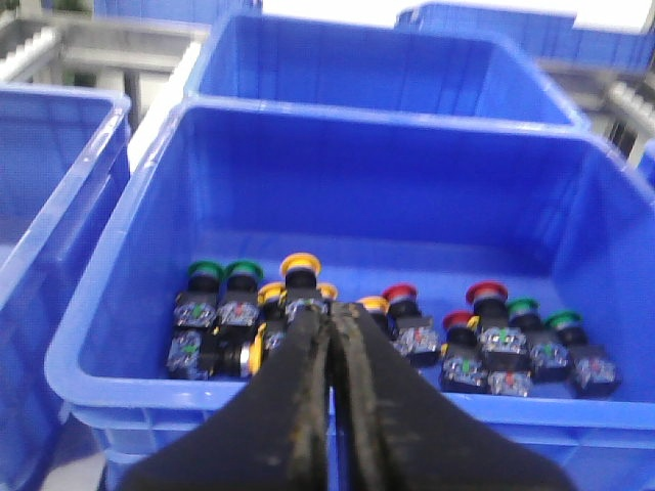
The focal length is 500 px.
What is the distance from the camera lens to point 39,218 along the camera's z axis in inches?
13.02

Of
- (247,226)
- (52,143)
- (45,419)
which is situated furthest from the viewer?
(247,226)

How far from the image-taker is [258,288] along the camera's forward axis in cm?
48.4

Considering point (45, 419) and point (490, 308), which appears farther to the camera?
point (490, 308)

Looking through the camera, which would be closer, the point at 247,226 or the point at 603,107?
the point at 247,226

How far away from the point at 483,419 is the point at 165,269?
28.2cm

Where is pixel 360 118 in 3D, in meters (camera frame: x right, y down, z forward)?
(0.032, -0.103, 0.493)

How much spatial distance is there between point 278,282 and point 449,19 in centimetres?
118.7

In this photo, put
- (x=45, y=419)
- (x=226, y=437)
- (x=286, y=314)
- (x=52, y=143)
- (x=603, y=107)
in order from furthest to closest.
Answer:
1. (x=603, y=107)
2. (x=52, y=143)
3. (x=286, y=314)
4. (x=45, y=419)
5. (x=226, y=437)

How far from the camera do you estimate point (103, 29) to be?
1.052 metres

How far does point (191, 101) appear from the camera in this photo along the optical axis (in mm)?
482

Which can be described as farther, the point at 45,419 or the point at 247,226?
the point at 247,226

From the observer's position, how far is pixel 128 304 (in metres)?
0.332

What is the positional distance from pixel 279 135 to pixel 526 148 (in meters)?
0.251

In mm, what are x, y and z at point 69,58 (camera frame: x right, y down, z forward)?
(-541, -342, 1056)

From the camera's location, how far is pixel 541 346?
0.460 meters

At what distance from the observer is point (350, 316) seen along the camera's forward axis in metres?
0.116

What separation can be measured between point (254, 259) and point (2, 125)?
27.4 cm

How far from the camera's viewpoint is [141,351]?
366 millimetres

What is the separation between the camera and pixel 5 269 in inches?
11.65

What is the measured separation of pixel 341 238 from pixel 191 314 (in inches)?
8.16

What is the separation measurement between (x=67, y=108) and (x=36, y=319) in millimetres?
236

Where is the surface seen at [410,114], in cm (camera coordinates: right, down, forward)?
(13.8, -18.1, 83.8)
